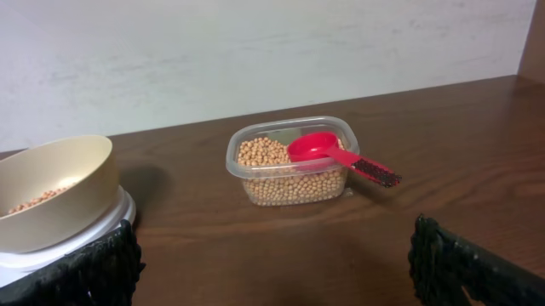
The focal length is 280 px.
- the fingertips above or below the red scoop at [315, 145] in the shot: below
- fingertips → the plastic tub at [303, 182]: 23 cm
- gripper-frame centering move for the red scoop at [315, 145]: 6 cm right / 7 cm down
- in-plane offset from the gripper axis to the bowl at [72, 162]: 28 cm left / 10 cm down
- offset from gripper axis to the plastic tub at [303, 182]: 4 cm right / 9 cm down
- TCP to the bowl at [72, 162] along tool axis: 27 cm
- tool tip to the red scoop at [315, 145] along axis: 25 cm
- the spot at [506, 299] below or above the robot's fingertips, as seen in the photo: below
